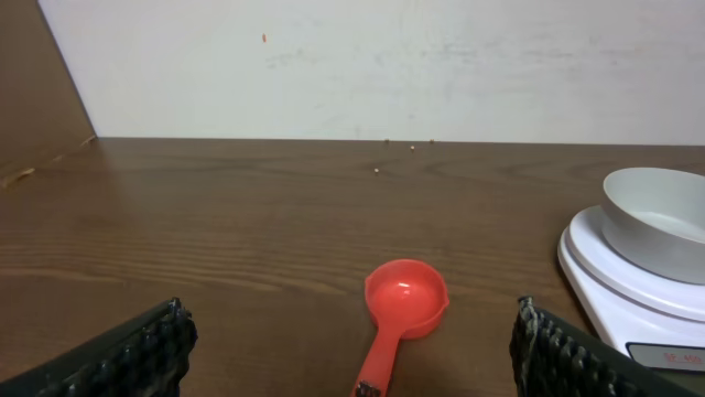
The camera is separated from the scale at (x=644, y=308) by 10.6 in.
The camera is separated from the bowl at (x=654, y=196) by 13.1 in.
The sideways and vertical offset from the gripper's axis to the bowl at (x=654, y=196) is 11.1 in right and 2.8 in down.
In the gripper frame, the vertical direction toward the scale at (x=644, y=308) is down.
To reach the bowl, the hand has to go right.
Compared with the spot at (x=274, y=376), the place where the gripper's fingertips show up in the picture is higher.
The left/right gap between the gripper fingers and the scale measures 8.7 in right.
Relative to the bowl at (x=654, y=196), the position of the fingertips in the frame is lower.
